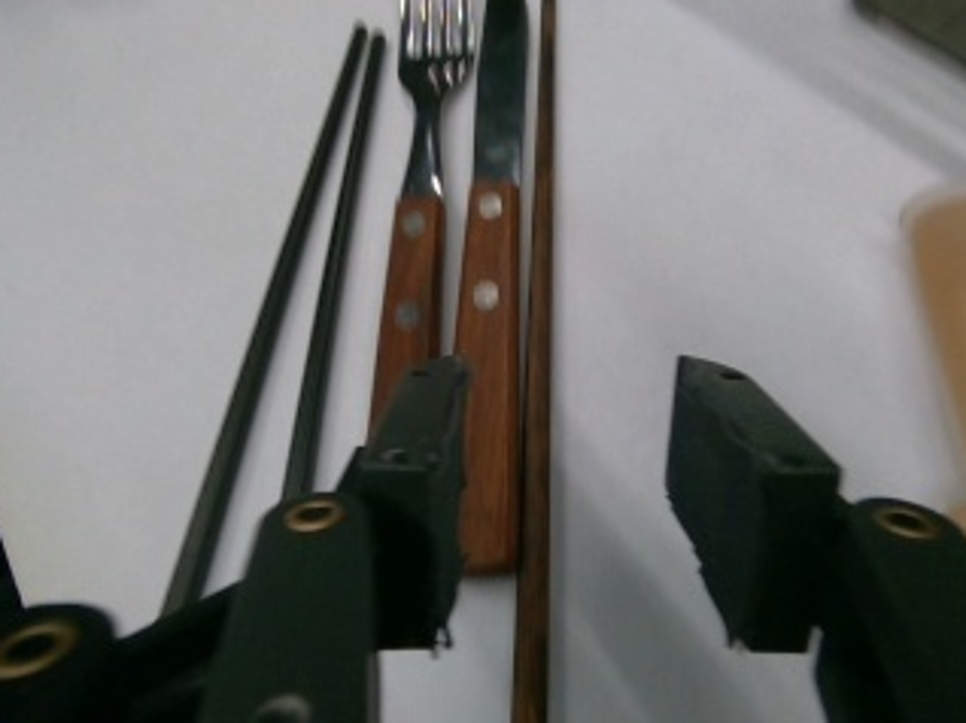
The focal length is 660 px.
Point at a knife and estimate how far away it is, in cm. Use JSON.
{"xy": [487, 344], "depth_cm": 14.6}
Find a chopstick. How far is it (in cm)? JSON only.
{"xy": [192, 563], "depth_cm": 13.9}
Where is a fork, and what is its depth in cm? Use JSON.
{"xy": [435, 62], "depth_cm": 20.2}
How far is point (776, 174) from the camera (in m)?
0.171
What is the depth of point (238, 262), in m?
0.178
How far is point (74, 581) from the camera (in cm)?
14.1
